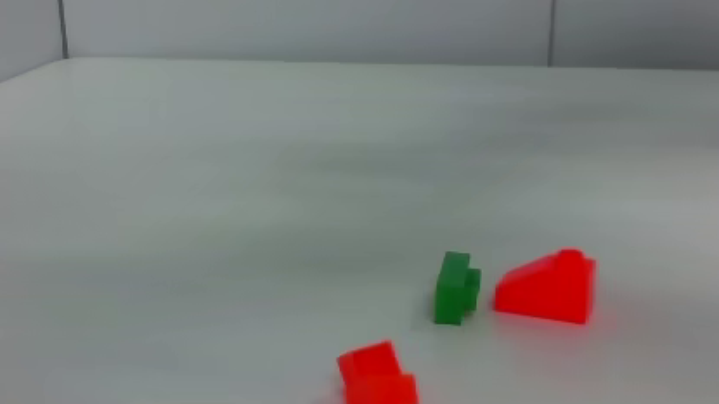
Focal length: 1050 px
1. If the camera had to face the red block seen at (553, 286) squarely, which way would it rotate, left or right?
right
2. Panning which way, right or left, would be sensible if you want the red block seen at (553, 286) centred in the shot?
right
